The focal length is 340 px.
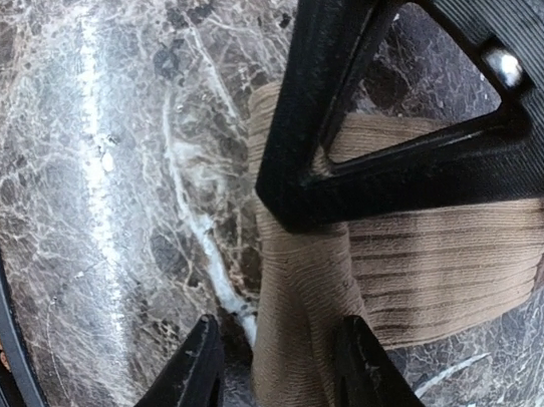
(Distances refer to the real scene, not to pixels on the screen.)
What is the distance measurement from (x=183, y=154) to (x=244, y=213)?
0.95 inches

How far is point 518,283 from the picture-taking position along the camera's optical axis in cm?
11.1

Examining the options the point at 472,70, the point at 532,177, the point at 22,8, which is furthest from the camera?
the point at 472,70

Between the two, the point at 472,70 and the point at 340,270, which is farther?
the point at 472,70

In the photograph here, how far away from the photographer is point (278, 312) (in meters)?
0.092

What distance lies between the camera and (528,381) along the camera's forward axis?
0.138 m

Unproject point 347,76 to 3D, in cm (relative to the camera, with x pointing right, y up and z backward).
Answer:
(1.5, 2.5, -6.3)

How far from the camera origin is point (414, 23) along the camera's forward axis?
0.346 feet

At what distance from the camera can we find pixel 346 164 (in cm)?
7.3

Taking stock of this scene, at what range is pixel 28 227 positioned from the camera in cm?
8.6

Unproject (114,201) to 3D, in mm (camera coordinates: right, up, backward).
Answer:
(-45, 1, -91)

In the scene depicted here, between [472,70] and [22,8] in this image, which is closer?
[22,8]

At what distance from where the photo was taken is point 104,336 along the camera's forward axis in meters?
0.093

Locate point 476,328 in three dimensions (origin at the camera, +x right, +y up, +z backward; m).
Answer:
(0.087, -0.053, -0.122)

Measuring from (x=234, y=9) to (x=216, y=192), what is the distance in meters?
0.056

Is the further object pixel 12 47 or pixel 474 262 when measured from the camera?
pixel 474 262

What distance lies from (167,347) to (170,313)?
0.012 m

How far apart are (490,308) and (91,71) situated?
0.522 feet

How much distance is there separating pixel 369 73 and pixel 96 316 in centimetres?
11.5

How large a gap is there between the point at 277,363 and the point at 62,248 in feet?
0.236

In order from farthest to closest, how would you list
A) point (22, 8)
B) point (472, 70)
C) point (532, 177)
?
point (472, 70), point (22, 8), point (532, 177)

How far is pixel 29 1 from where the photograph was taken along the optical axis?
0.079m

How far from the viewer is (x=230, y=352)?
10.1 cm
